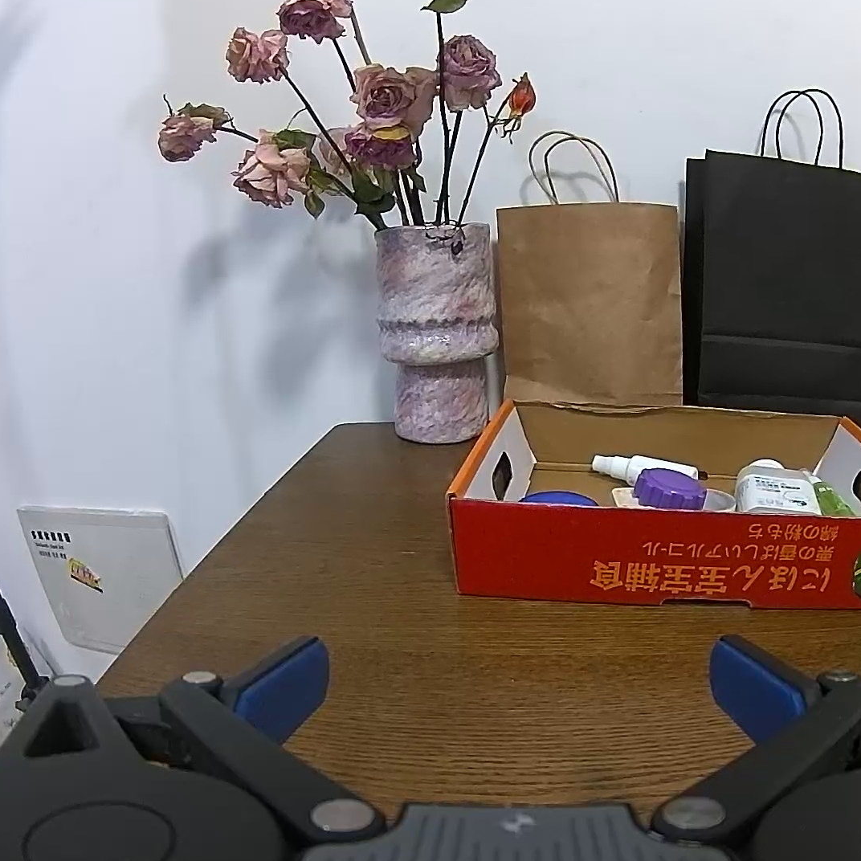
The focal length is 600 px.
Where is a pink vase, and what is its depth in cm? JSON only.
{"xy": [436, 335], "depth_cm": 59.8}
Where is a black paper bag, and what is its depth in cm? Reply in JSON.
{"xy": [797, 287], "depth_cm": 56.1}
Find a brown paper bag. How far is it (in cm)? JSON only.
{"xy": [589, 303], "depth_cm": 63.4}
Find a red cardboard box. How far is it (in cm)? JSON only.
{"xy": [693, 556], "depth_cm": 34.8}
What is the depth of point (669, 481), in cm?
42.6
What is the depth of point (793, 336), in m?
0.582
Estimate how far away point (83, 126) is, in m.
0.600
